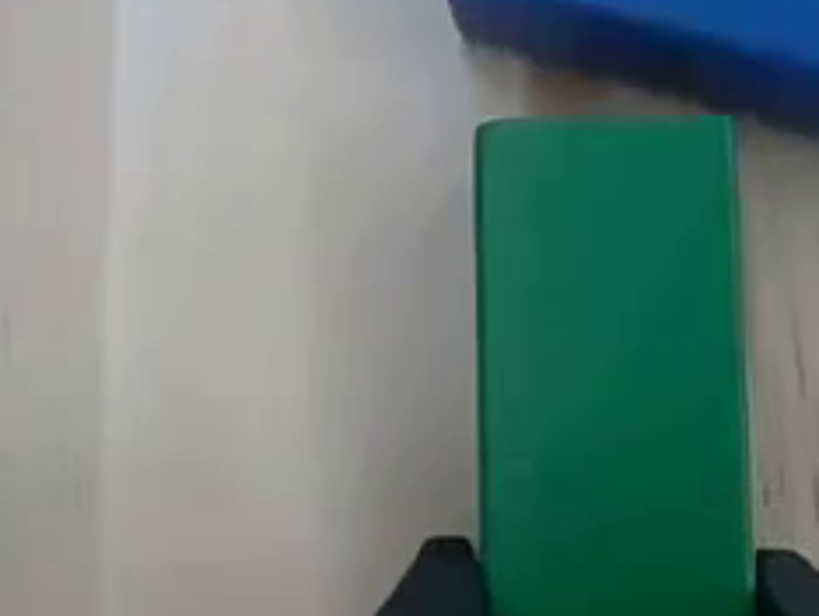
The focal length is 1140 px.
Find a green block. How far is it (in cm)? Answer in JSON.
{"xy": [614, 404], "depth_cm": 8.9}
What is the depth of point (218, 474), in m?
0.10
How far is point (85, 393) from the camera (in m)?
0.10
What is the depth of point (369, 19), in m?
0.10
